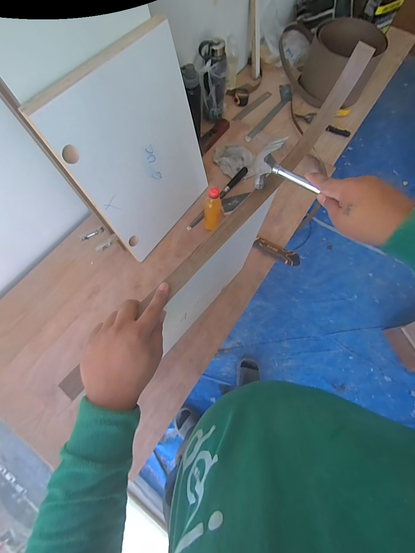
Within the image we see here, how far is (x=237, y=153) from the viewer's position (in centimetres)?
97.3

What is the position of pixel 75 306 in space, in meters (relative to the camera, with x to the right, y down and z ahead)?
(-0.401, 0.091, 0.769)

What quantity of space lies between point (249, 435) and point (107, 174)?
0.597 metres

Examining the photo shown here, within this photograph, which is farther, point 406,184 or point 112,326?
point 406,184

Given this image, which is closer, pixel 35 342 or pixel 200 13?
pixel 35 342

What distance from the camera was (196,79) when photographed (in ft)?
2.656

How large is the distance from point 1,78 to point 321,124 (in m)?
0.541

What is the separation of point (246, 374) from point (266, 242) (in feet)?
2.337

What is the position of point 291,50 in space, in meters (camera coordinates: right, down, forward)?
(0.379, -1.027, 1.151)

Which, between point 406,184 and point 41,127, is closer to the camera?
point 41,127

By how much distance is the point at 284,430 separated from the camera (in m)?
0.262

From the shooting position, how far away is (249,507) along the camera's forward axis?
196 millimetres

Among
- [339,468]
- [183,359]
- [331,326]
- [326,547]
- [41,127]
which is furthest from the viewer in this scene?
[331,326]

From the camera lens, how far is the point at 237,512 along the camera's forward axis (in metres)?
0.196

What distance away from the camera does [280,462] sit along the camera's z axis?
22.7 cm

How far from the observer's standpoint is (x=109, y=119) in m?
0.554

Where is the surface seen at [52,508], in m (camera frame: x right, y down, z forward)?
(-0.154, 0.230, 0.251)

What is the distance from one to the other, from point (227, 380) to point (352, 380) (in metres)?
0.623

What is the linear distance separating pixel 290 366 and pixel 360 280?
0.667 m

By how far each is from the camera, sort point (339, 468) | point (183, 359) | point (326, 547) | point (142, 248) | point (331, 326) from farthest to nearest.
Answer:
1. point (331, 326)
2. point (142, 248)
3. point (183, 359)
4. point (339, 468)
5. point (326, 547)

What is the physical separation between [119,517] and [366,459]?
0.265m

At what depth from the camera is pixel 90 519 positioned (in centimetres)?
25.2

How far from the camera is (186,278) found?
1.281ft
